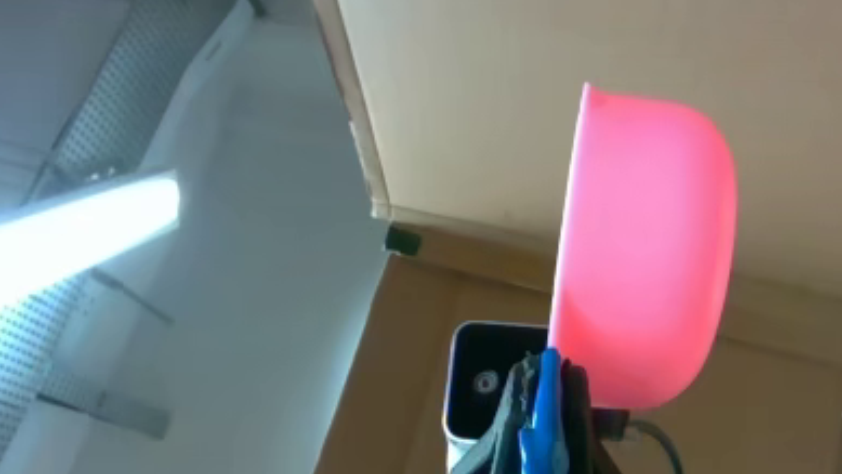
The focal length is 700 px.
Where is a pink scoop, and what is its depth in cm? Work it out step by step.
Pixel: (646, 252)
Edges: (623, 407), (666, 103)
Apparent size = √((666 - 623)² + (407 - 103)²) = 307 px
Real size ≈ 6.6 cm
Distance = focal length × real size / apparent size = 700 × 6.6 / 307 = 15.0 cm
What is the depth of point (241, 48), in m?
2.56
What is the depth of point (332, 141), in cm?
253.1
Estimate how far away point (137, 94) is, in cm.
207.2
